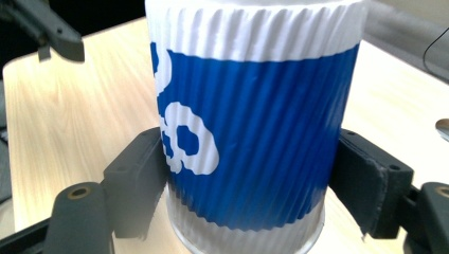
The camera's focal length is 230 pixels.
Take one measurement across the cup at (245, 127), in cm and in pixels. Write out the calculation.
Actual size ≈ 5.4 cm
Endpoints: (160, 127), (340, 127)
Apparent size = 340 - 160 = 180 px
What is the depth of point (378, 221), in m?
0.07
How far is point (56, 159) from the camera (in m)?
0.30
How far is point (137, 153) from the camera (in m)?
0.07
